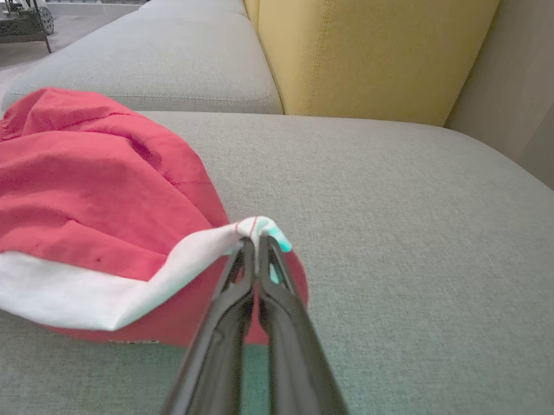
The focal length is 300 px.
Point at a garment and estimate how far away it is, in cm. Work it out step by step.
Pixel: (46, 213)
Endpoints: (33, 320), (141, 115)
Span in pixels = sqrt((141 - 33)^2 + (320 - 115)^2) = 232 px
Actual span ≈ 12.9 cm
Distance from the camera = focal length * actual span / span in pixels = 300 * 12.9 / 232 = 16.7 cm
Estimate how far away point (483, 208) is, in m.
0.276
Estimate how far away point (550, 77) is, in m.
0.404
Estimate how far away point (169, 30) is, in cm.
85.6
